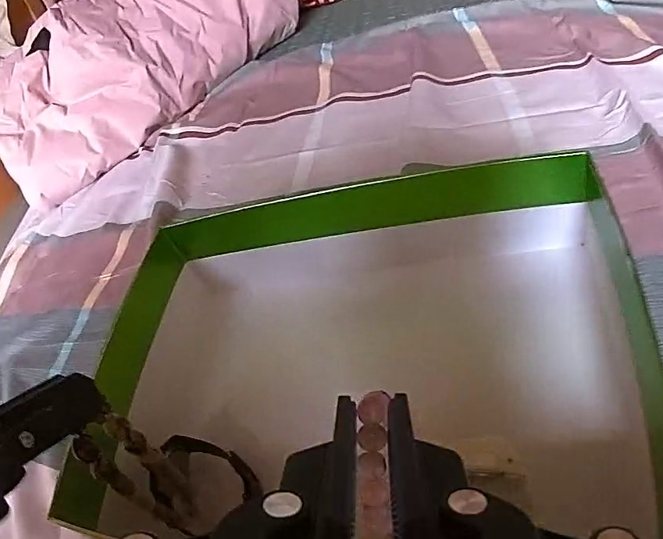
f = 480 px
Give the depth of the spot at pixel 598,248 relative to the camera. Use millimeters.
231
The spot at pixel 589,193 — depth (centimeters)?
23.2
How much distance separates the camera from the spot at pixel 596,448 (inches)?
7.5
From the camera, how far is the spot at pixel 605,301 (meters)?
0.230
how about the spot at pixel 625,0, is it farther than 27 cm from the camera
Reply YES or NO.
YES
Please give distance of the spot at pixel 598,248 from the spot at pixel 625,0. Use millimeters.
484
